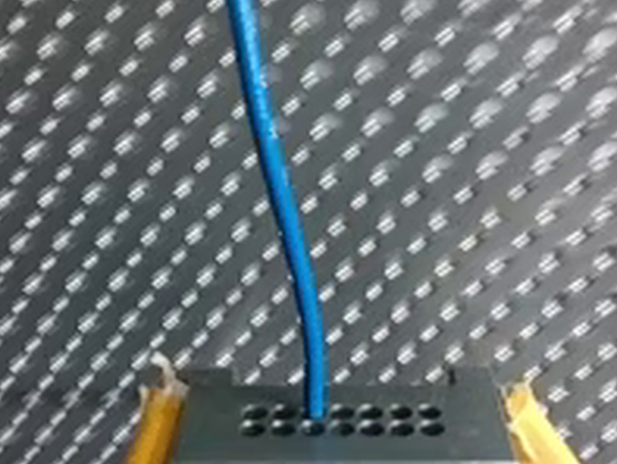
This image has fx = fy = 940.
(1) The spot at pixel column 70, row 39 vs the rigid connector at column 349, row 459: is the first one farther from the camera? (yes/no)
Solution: yes
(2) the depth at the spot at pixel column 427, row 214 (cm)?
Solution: about 36.1 cm
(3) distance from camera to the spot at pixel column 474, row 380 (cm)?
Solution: about 12.4 cm
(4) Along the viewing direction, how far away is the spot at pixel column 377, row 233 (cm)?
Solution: about 36.9 cm
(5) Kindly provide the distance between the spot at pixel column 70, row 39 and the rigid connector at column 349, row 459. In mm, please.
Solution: about 287 mm
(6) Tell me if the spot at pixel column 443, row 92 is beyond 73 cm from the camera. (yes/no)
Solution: no
